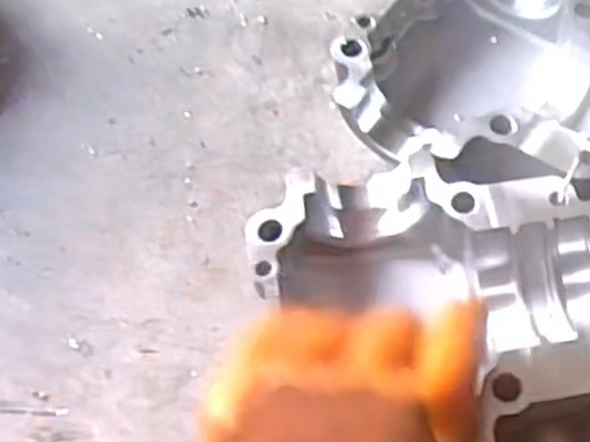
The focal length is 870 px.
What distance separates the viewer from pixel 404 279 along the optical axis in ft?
1.24

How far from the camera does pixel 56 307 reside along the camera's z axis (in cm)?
40.6

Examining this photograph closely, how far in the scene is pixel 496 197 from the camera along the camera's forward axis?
0.35 meters

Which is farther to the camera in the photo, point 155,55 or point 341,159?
point 155,55

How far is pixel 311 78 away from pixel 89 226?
13.0cm

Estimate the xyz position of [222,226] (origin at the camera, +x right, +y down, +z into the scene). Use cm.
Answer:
(-3.3, 0.2, 41.7)

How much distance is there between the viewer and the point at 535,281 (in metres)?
0.36

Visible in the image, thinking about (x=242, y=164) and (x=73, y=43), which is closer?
(x=242, y=164)

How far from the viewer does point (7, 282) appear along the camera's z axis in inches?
16.36

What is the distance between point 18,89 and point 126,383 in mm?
179

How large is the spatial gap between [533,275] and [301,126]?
144 mm

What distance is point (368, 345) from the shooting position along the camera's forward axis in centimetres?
27.6

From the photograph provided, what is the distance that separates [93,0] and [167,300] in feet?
0.62

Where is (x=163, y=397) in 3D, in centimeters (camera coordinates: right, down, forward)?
(-5.3, 7.3, 37.7)

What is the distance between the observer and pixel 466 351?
0.28 m

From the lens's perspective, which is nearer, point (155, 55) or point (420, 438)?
point (420, 438)

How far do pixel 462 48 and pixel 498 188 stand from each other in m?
0.11

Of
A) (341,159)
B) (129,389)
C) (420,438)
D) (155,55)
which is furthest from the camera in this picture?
(155,55)

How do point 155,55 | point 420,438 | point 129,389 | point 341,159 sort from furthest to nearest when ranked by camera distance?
point 155,55 > point 341,159 > point 129,389 > point 420,438

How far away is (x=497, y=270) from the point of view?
36.1 centimetres

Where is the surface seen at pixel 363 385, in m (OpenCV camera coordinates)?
(0.021, 0.049, 0.263)

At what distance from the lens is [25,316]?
1.335 ft

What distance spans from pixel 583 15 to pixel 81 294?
0.27 m
